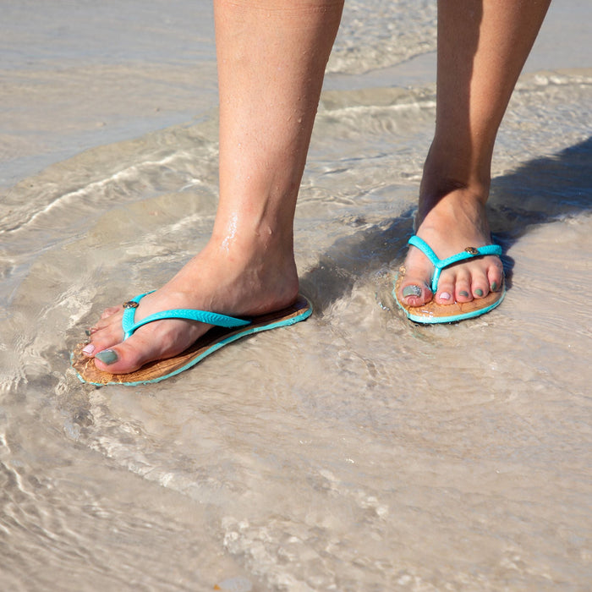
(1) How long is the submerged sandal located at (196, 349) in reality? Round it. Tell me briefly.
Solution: 23 cm end to end.
